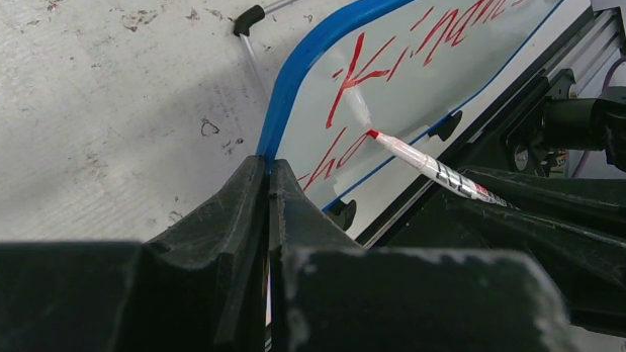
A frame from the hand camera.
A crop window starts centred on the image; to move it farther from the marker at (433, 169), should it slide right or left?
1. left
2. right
1
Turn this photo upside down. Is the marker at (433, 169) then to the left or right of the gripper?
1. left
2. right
1
